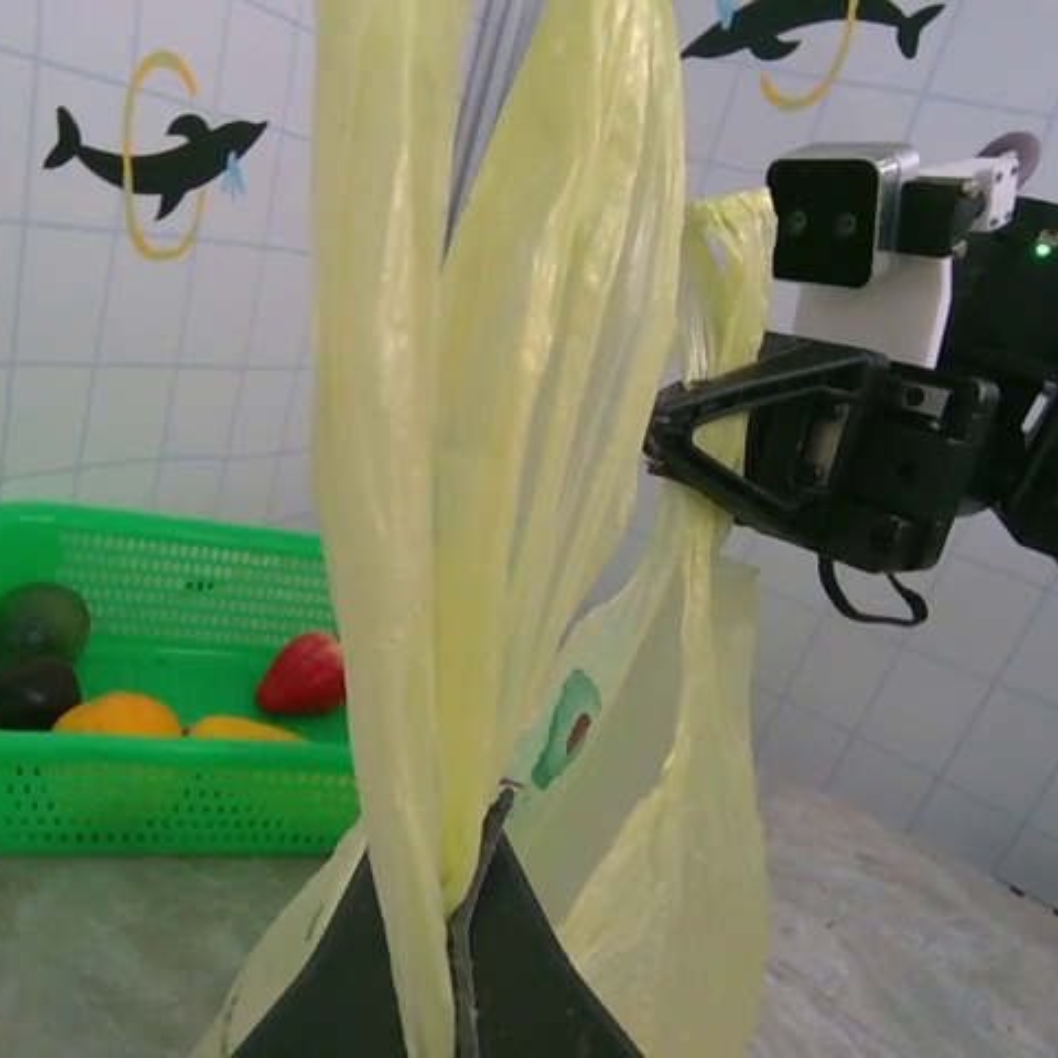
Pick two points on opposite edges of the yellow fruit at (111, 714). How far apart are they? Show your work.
Actual size: about 5.6 cm
Opposite edges: (62, 714), (175, 714)
Size in pixels = 175 - 62 = 113 px
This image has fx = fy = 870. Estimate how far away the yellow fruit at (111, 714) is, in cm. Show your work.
Distance = focal length * actual size / size in pixels = 870 * 5.6 / 113 = 43.1 cm
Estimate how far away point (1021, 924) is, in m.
0.59
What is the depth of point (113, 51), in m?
0.51
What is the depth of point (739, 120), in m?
0.71
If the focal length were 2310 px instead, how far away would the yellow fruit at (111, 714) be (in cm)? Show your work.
Distance = focal length * actual size / size in pixels = 2310 * 5.6 / 113 = 114.5 cm
